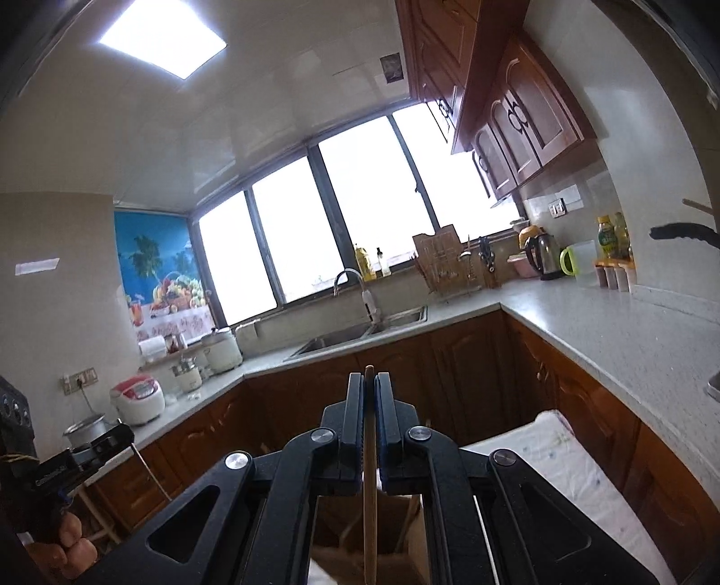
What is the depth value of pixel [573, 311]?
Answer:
0.61 meters
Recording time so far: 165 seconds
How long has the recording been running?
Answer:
The recording has been running for 165 seconds.
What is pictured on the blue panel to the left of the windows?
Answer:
It shows a basket of fruit with palm trees against a blue background.
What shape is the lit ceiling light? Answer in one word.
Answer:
Rectangular
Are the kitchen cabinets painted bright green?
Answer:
No, the kitchen cabinets are reddish-brown.
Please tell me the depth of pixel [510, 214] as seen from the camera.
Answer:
1.82 meters
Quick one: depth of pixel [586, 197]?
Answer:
0.94 meters
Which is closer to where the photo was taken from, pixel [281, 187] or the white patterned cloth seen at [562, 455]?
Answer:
the white patterned cloth seen at [562, 455]
